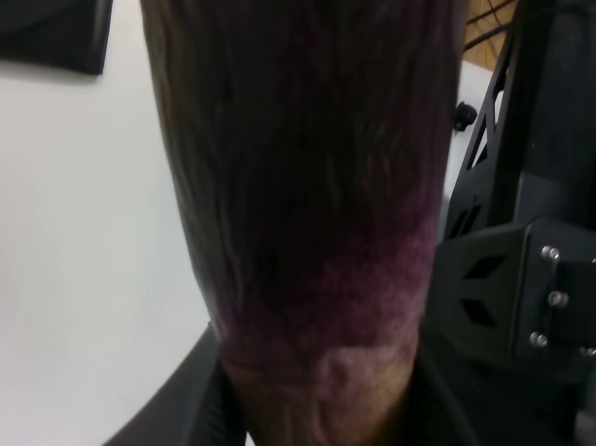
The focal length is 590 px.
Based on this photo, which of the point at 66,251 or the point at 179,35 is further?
the point at 66,251

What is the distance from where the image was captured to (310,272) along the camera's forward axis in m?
0.07

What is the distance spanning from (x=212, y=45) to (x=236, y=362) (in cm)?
4.6

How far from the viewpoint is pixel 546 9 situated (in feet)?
1.18

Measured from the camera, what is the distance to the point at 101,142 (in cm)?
30.0

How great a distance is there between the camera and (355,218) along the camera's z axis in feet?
0.23

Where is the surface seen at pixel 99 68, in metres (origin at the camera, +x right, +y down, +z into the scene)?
(-0.093, -0.073, 0.282)

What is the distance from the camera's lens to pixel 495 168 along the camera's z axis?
0.40 m

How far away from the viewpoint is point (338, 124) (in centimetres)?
6.6

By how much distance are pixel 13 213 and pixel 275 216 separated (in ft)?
0.82

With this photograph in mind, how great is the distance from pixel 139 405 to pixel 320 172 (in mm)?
268

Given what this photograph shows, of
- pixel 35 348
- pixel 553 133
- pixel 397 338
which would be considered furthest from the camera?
pixel 553 133

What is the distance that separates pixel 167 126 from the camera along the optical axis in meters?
0.07

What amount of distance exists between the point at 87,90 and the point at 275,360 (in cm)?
25.2

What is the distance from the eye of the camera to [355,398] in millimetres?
85

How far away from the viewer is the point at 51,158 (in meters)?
0.29

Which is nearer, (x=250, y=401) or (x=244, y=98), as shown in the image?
(x=244, y=98)

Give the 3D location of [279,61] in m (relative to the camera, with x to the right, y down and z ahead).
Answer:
(-0.002, -0.017, 0.062)

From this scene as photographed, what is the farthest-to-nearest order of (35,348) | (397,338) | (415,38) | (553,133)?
1. (553,133)
2. (35,348)
3. (397,338)
4. (415,38)

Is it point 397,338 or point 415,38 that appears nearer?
point 415,38

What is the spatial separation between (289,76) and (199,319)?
0.883ft

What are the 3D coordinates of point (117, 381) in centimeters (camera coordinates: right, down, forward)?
(-9.0, 7.9, 30.0)
